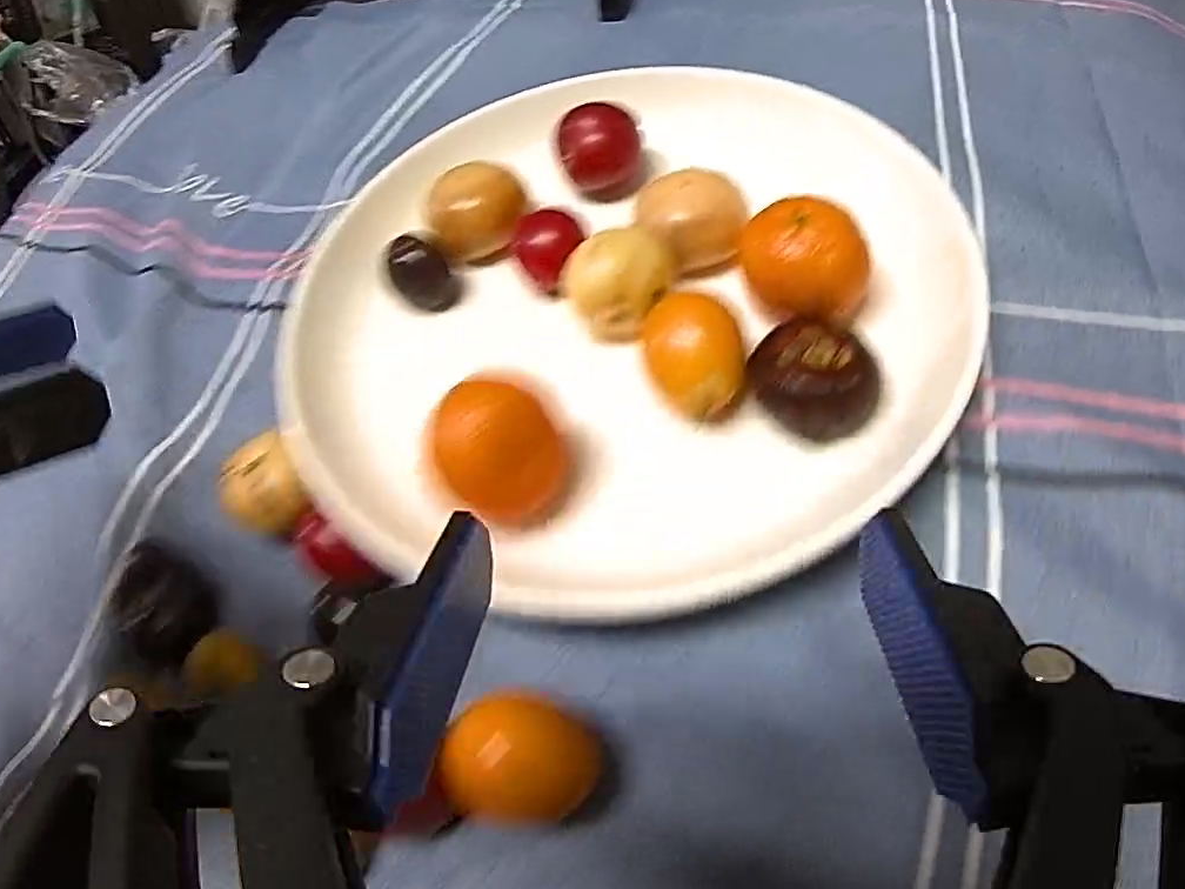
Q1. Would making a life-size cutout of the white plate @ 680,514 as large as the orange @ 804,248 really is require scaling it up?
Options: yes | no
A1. no

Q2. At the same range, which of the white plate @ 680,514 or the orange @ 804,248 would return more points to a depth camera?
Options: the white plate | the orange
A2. the white plate

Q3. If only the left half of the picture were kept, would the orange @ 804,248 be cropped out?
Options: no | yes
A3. yes

